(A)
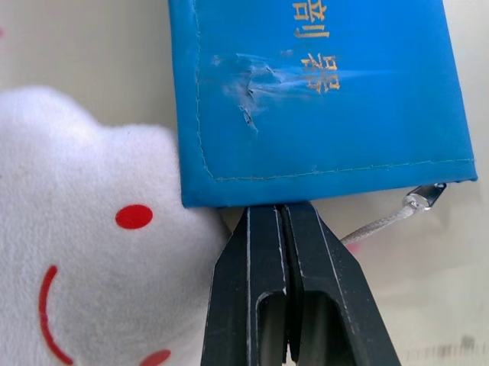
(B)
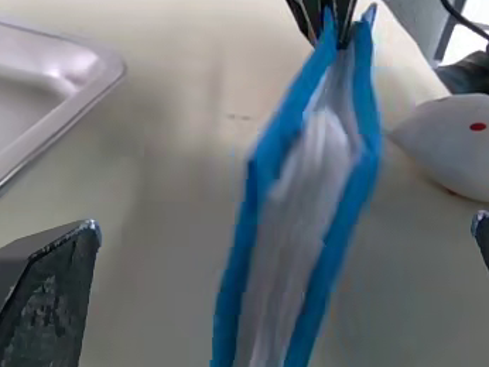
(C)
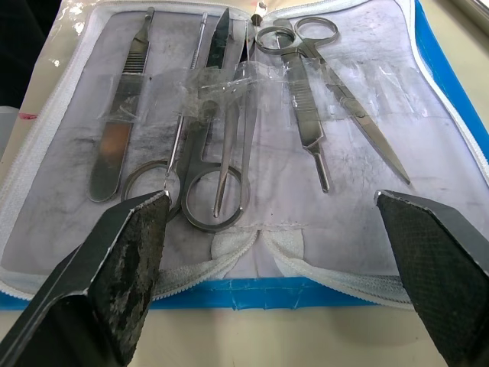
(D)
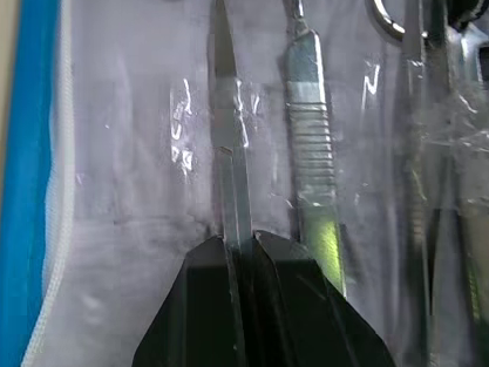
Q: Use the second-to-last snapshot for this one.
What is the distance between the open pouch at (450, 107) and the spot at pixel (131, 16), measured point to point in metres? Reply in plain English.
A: Straight-line distance, the open pouch at (450, 107) to the spot at pixel (131, 16): 0.170 metres.
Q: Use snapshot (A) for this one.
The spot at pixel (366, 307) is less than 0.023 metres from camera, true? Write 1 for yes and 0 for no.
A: 0
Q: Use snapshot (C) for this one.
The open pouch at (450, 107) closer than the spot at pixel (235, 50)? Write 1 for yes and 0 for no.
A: 1
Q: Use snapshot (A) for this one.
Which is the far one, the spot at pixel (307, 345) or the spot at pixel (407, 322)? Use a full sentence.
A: Of the spot at pixel (307, 345) and the spot at pixel (407, 322), the one farther from the camera is the spot at pixel (407, 322).
